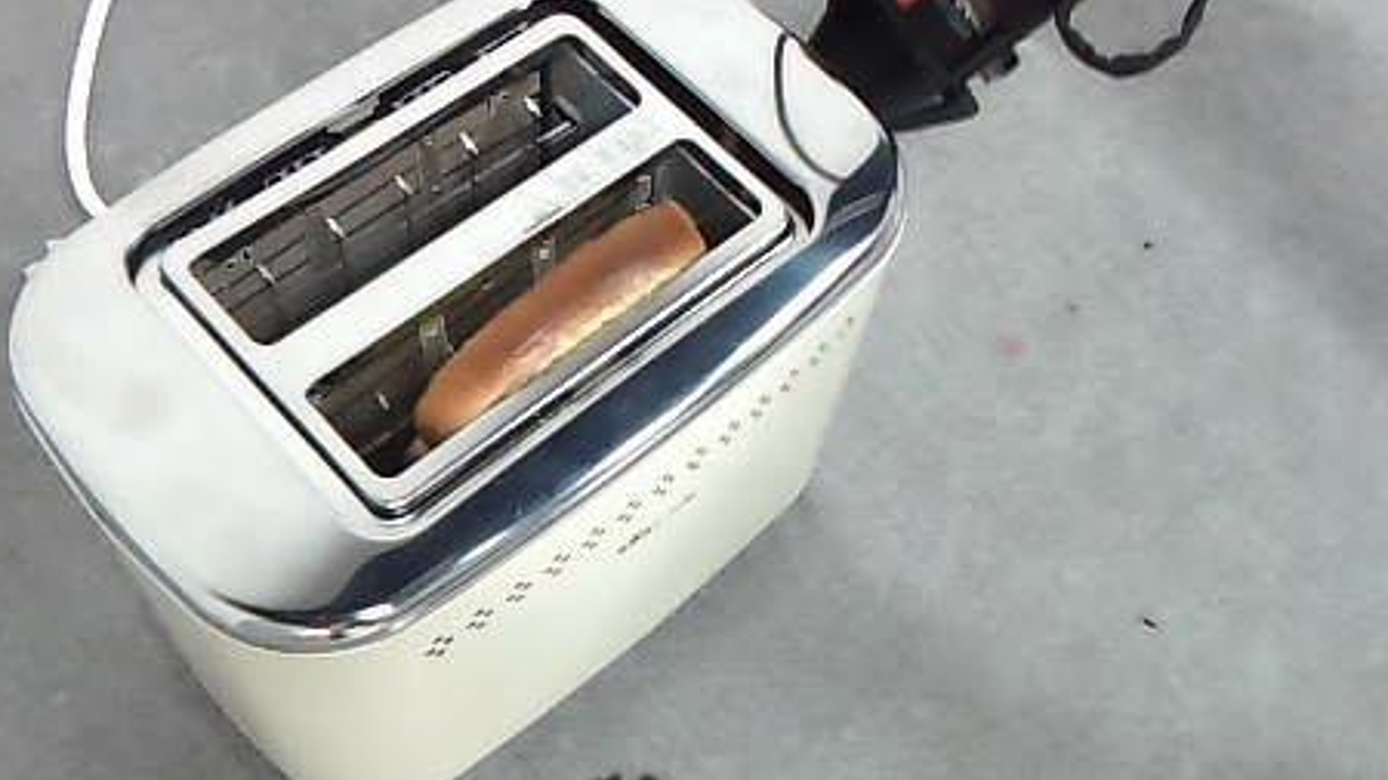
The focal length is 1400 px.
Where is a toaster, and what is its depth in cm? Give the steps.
Pixel: (513, 574)
Endpoints: (142, 585), (863, 104)
Apparent size = √((863 - 142)² + (585 - 104)²) = 867 px
True size ≈ 24.6 cm
Distance = focal length × true size / apparent size = 1400 × 24.6 / 867 = 39.7 cm
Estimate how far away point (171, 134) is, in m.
0.63
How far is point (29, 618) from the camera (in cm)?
52.9
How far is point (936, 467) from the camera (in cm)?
57.8
